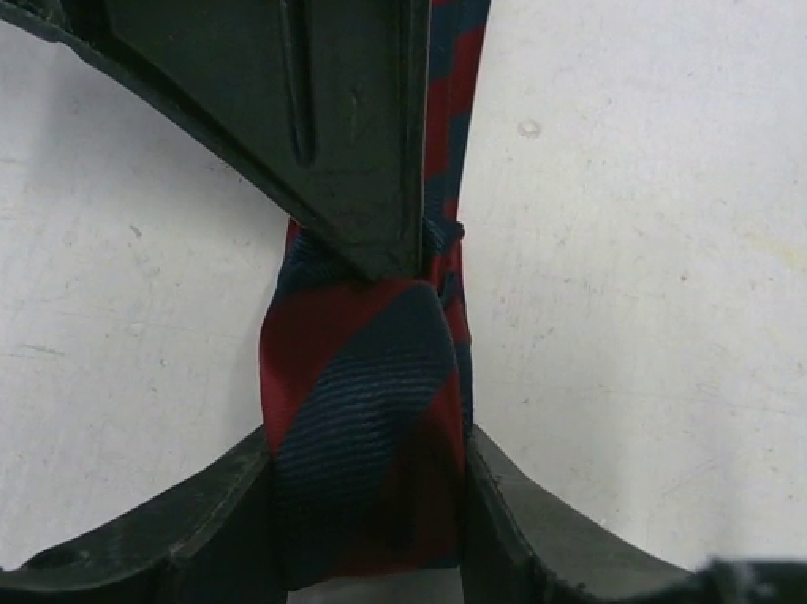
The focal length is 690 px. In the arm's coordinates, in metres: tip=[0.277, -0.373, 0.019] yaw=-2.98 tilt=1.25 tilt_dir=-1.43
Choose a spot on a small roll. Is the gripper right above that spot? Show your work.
Small roll: pixel (358, 380)
Going straight down, the gripper lands at: (376, 434)
Offset right in the picture: about -0.004 m
Offset up in the picture: about 0.000 m
Picture right, in the arm's axes = (cos(yaw), sin(yaw)) = (cos(-2.98), sin(-2.98)) = (-0.987, -0.161)
Picture up, in the arm's axes = (-sin(yaw), cos(yaw)) = (0.161, -0.987)
Move = offset right * picture right + offset up * picture up = -0.004 * (-0.987, -0.161) + 0.000 * (0.161, -0.987) = (0.004, 0.001) m
New position = tip + move = (0.277, -0.373) + (0.004, 0.001) = (0.281, -0.372) m
Distance to move = sqrt(0.004^2 + 0.001^2) = 0.004 m
Lined up (within 0.02 m)? 0.004 < 0.02, so yes
